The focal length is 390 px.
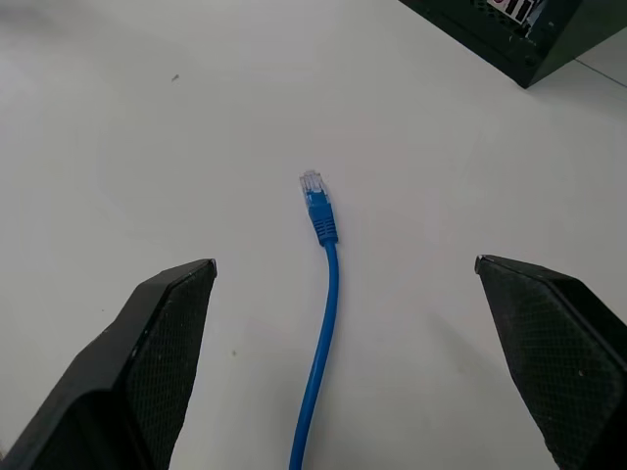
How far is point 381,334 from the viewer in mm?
158

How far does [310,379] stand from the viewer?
0.467ft

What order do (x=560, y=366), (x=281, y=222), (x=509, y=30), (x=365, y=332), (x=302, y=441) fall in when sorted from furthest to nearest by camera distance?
1. (x=509, y=30)
2. (x=281, y=222)
3. (x=365, y=332)
4. (x=302, y=441)
5. (x=560, y=366)

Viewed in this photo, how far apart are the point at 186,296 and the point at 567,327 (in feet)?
0.237

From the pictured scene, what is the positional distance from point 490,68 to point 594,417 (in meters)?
0.268

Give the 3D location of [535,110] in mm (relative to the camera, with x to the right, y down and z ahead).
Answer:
(149, -82, 252)

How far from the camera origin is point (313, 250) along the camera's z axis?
7.25 inches

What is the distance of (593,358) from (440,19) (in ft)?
0.950

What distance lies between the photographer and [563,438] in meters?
0.069

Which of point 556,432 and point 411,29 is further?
point 411,29

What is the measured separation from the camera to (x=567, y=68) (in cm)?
27.1

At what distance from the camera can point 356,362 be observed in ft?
0.496

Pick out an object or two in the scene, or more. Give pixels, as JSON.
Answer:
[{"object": "blue ethernet cable", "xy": [333, 285]}]

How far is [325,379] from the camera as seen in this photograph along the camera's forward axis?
0.147m

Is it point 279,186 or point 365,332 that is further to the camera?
point 279,186

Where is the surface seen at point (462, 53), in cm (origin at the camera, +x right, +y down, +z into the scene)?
(11.1, -13.1, 27.6)

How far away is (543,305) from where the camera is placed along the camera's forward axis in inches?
2.94

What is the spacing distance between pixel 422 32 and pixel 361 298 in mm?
222
